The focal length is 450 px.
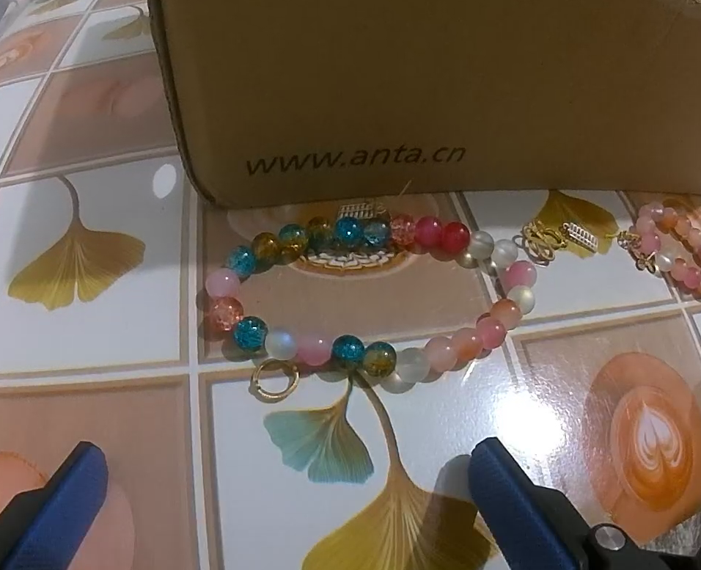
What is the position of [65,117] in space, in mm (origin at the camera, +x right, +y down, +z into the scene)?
(-137, -87, 180)

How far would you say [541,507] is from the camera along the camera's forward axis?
0.08 metres

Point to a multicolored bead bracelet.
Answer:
[358,304]

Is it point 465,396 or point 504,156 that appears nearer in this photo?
point 465,396

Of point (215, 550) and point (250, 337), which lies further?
point (250, 337)

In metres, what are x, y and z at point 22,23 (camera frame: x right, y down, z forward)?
(-0.258, -0.229, 0.254)

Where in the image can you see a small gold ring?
[276,382]

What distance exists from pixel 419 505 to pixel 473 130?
116 millimetres

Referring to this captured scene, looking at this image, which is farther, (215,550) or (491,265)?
(491,265)

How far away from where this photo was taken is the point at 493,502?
93 millimetres

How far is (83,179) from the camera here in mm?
157

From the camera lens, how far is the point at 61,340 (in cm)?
11.9

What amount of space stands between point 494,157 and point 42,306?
0.17 metres

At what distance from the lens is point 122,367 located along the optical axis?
11.7 centimetres

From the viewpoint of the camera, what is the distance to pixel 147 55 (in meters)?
0.21

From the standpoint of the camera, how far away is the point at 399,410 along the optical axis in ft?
0.40

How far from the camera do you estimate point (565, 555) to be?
63mm

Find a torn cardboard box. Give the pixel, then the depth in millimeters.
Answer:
(432, 47), 110 millimeters

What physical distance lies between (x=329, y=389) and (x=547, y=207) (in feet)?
0.39
